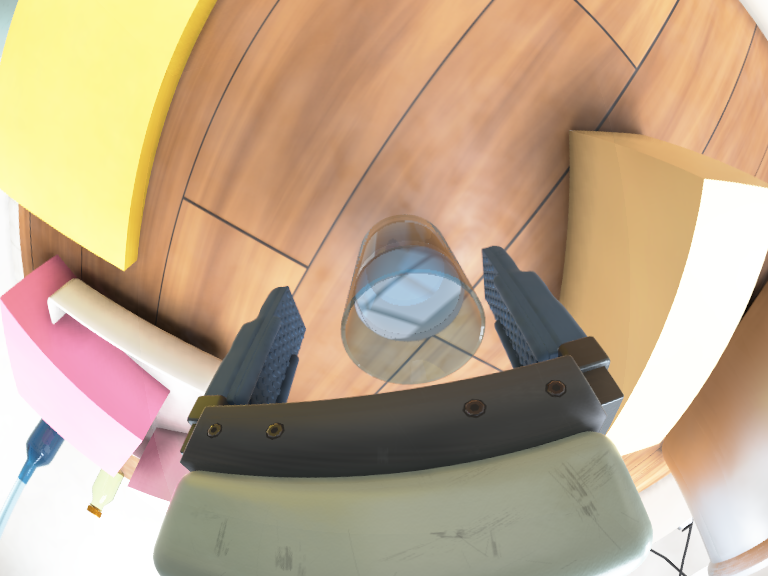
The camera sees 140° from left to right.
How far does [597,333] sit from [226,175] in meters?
0.29

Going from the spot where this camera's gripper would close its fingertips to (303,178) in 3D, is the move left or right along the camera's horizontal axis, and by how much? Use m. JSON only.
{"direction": "left", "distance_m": 0.058}

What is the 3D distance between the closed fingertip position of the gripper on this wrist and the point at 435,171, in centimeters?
10.1

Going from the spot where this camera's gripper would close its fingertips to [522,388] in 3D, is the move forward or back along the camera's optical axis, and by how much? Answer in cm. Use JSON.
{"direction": "back", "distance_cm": 9.5}

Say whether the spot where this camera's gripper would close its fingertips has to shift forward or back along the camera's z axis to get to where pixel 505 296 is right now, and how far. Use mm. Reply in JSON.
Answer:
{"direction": "back", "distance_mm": 47}

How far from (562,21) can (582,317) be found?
22.4cm

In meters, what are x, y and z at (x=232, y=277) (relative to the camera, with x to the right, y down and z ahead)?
(-0.127, -0.009, 0.243)

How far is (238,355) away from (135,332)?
0.21 metres

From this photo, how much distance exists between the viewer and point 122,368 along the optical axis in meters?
0.24

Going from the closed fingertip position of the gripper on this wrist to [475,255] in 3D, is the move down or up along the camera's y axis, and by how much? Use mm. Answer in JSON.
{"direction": "up", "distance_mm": 27}

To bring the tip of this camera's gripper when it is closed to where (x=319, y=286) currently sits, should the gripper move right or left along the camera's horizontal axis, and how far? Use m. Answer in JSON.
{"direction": "left", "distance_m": 0.054}

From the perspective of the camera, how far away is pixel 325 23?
0.15 metres

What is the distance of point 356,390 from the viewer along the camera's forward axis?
0.31 meters

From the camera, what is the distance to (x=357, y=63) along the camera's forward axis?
0.543ft

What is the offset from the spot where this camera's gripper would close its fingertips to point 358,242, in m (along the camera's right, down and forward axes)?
(-0.021, -0.035, 0.075)

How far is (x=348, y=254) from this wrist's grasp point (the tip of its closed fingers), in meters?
0.09

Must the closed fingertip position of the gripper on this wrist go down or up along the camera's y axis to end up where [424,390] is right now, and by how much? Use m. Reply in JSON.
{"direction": "down", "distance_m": 0.020}

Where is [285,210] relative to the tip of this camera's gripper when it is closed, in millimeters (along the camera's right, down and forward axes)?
(-74, -58, 62)

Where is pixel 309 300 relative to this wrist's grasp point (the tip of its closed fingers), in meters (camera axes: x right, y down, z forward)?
(-0.063, 0.009, 0.100)

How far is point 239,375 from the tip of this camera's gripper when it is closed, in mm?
82
